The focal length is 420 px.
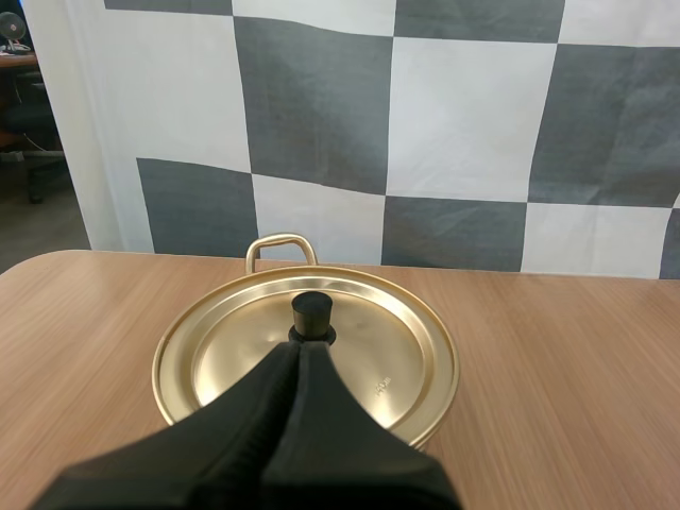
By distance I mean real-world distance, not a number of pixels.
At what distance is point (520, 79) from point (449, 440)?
344 millimetres

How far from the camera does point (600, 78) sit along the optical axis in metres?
0.403

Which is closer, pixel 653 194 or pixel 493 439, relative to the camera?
pixel 493 439

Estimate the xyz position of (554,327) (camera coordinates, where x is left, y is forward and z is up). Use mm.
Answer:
(-189, 375, -67)

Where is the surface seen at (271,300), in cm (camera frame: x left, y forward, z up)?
(5.3, 29.1, -3.2)

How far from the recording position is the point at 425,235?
46.3 cm

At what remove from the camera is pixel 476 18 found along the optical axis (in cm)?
39.3

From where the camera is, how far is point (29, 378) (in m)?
0.305

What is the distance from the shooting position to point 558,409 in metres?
0.293

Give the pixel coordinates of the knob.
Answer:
(310, 310)

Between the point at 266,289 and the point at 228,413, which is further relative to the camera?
the point at 266,289

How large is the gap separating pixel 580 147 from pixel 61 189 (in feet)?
9.893

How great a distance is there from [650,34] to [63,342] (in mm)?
595

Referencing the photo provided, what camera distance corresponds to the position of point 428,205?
0.454 metres

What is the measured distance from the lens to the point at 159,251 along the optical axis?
572 mm

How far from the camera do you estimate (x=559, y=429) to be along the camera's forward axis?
0.278 metres

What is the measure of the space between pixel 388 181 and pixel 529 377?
23.8 cm

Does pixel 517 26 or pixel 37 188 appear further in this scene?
pixel 37 188
